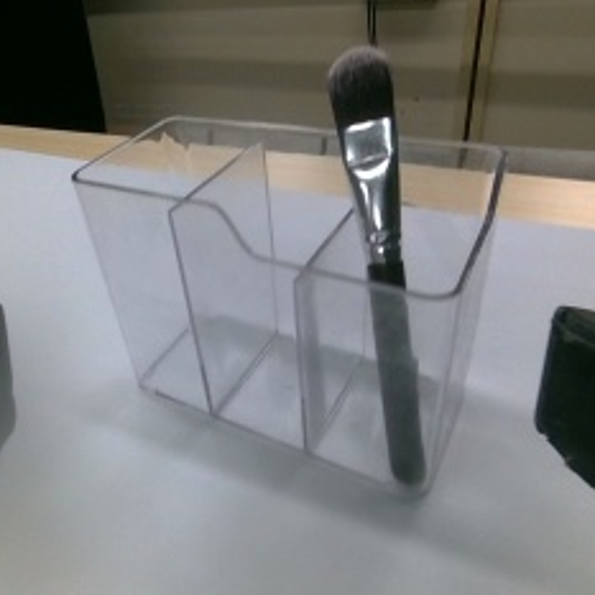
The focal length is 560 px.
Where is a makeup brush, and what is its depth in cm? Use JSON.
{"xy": [358, 80], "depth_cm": 17.4}
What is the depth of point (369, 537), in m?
0.176
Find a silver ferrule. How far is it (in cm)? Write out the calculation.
Pixel: (369, 139)
Edges: (366, 122), (382, 262)
Size in pixels = √((382 - 366)² + (262 - 122)²) = 141 px
Actual size ≈ 4.5 cm
Distance = focal length × actual size / size in pixels = 560 × 4.5 / 141 = 17.9 cm
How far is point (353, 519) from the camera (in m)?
0.182
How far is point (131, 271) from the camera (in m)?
0.197
